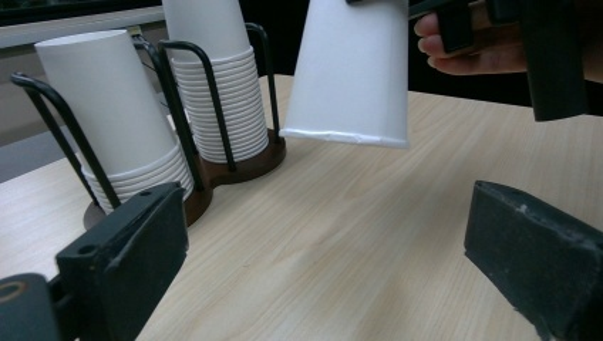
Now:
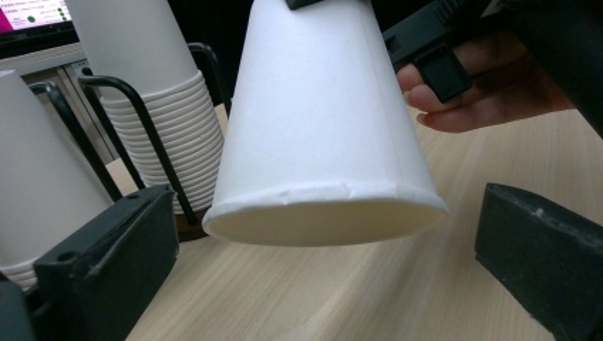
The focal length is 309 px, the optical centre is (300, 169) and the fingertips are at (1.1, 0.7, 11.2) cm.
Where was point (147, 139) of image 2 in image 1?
[208, 96]
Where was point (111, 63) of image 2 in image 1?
[188, 31]
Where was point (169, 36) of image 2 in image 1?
[233, 14]
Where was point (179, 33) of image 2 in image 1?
[240, 12]
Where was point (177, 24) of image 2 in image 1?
[238, 6]
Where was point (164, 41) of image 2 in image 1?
[228, 19]
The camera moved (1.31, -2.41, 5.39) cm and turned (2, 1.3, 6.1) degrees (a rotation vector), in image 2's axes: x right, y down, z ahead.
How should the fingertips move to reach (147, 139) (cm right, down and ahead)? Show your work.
Same point in image 1: (208, 96)
Lens distortion: small
Corrected for the turn = (208, 96) rotated by (-2, -1.3, -6.1) degrees = (194, 117)
Disparity in x = 194 - 147 = 47 px
Pixels from centre = 194 - 300 = -106 px
Depth = (focal length · move right - pixels from centre · move ahead) / disparity = (309 · 1.31 - (-106) · 5.39) / 47 = (404.79 - (-571.34)) / 47 = 976.13 / 47 = 20.8 cm
Right of the camera = (x - centre x) · depth / focal length = (147 - 300) · 20.8 / 309 = -10.3 cm
Down from the camera = (y - centre y) · depth / focal length = (139 - 169) · 20.8 / 309 = -2.0 cm
From the fingertips = (right, down, depth) - fingertips = (-10.3, -2.0, 20.8) - (1.1, 0.7, 11.2) = (-11.4, -2.7, 9.6) cm
Between the fingers? no
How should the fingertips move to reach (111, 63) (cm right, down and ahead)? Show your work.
Same point in image 1: (188, 31)
Lens distortion: small
Corrected for the turn = (188, 31) rotated by (-2, -1.3, -6.1) degrees = (168, 55)
Disparity in x = 168 - 111 = 57 px
Pixels from centre = 168 - 300 = -132 px
Depth = (focal length · move right - pixels from centre · move ahead) / disparity = (309 · 1.31 - (-132) · 5.39) / 57 = (404.79 - (-711.48)) / 57 = 1116.27 / 57 = 19.6 cm
Right of the camera ≈ -12.1 cm
Down from the camera ≈ -6.9 cm
From the fingertips = (right, down, depth) - fingertips = (-12.1, -6.9, 19.6) - (1.1, 0.7, 11.2) = (-13.2, -7.6, 8.4) cm
Between the fingers? no
